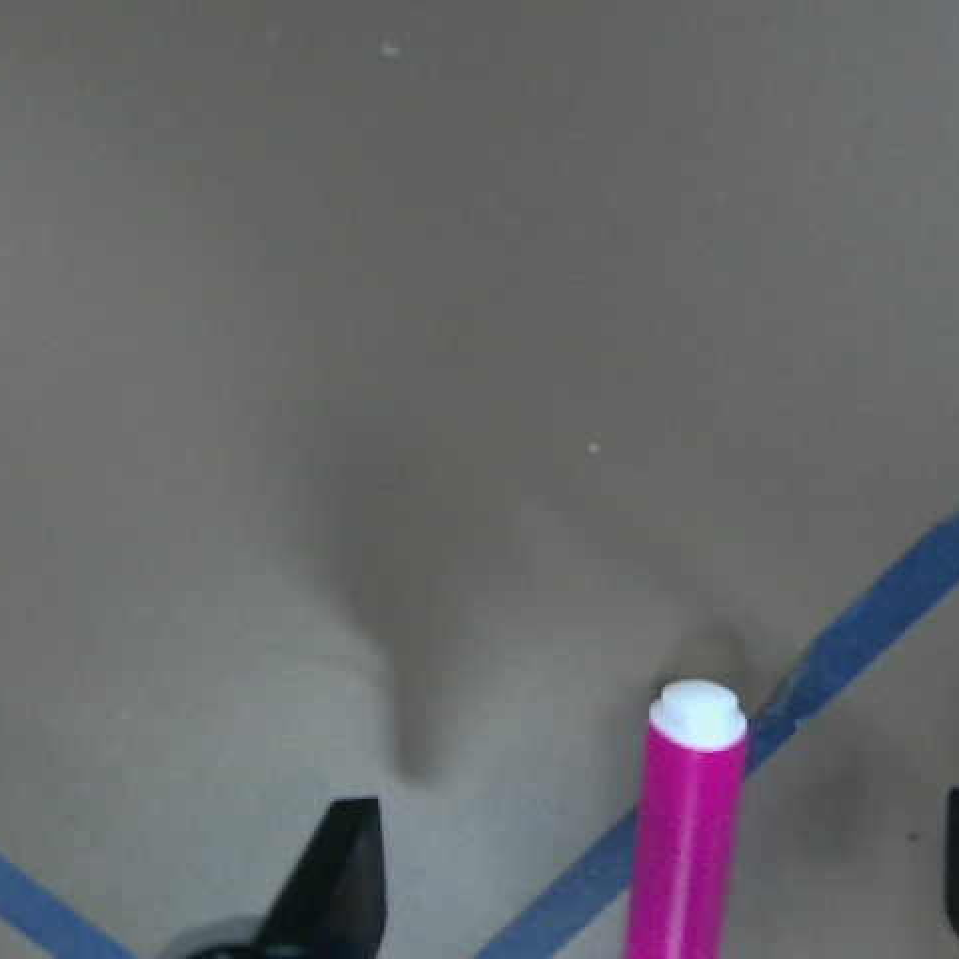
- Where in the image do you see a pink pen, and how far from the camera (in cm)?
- 684,830, 14.3 centimetres
